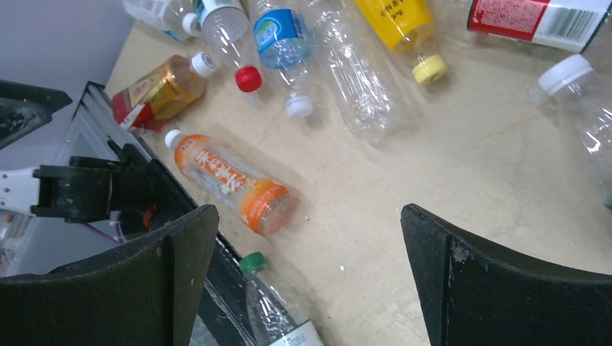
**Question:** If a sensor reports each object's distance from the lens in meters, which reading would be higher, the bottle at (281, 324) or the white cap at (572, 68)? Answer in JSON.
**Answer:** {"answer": "the bottle"}

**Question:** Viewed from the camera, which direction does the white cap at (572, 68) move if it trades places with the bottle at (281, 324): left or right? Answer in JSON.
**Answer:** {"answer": "left"}

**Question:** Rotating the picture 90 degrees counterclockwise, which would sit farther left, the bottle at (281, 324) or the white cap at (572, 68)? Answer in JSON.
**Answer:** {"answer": "the white cap"}

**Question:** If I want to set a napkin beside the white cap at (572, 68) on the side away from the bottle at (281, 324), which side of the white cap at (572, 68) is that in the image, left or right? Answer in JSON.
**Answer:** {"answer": "right"}

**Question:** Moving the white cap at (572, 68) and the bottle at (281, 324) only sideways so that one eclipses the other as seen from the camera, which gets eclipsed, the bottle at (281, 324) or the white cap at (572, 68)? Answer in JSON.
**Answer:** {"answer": "the bottle"}

